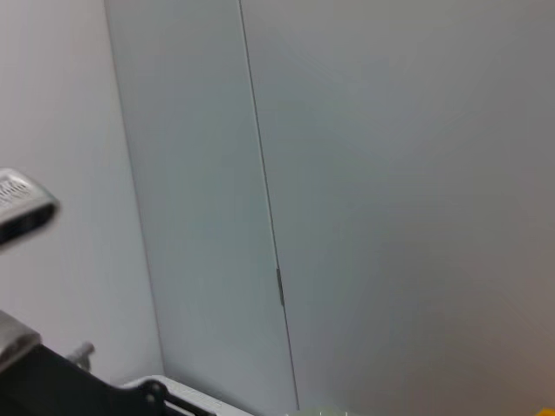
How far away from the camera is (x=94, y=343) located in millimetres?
890

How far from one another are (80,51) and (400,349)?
69.5 centimetres

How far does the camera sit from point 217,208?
0.721m

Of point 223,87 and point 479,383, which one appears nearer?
point 479,383

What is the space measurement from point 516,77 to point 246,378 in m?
0.532

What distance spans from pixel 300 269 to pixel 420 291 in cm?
16.4

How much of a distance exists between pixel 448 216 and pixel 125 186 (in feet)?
2.083

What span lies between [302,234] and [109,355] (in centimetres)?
49.9

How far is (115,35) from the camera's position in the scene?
882 mm

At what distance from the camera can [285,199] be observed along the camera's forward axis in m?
0.599

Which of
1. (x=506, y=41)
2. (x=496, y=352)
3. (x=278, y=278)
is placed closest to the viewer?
(x=506, y=41)

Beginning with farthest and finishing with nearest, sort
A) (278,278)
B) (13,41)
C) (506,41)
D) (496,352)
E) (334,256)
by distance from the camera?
(13,41), (278,278), (334,256), (496,352), (506,41)

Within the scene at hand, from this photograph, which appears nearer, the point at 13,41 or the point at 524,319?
the point at 524,319

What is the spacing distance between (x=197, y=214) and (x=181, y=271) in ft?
0.410

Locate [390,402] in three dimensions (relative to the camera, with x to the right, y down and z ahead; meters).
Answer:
(0.112, 0.193, 0.526)

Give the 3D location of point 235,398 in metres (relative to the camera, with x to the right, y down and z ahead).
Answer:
(-0.061, 0.277, 0.770)

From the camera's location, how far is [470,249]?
427mm

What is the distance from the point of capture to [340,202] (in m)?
0.532

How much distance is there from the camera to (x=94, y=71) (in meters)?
0.889

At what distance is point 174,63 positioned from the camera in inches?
29.30

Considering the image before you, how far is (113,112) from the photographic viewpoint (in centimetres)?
90.9

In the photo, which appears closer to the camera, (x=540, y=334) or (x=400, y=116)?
(x=540, y=334)

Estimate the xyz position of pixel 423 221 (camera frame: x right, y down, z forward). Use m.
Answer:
(0.127, 0.011, 0.458)
